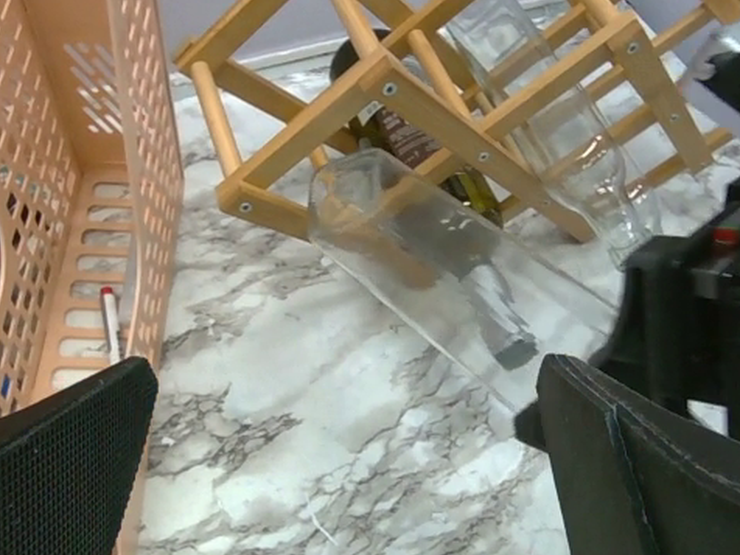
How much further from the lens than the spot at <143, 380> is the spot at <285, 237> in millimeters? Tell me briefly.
Looks like 415 mm.
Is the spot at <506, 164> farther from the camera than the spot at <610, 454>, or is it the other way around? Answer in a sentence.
I think the spot at <506, 164>.
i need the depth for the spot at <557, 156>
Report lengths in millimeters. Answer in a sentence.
It's about 448 mm away.
